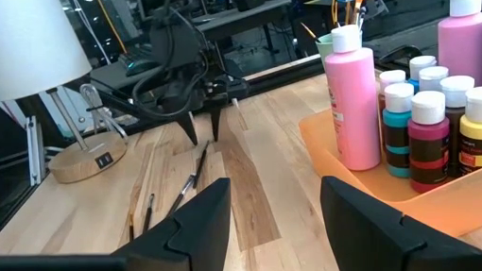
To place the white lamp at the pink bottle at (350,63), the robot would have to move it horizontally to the right in the image.
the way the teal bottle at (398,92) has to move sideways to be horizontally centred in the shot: left.
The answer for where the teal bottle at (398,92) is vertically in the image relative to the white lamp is down.
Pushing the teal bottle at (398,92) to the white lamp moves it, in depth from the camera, farther
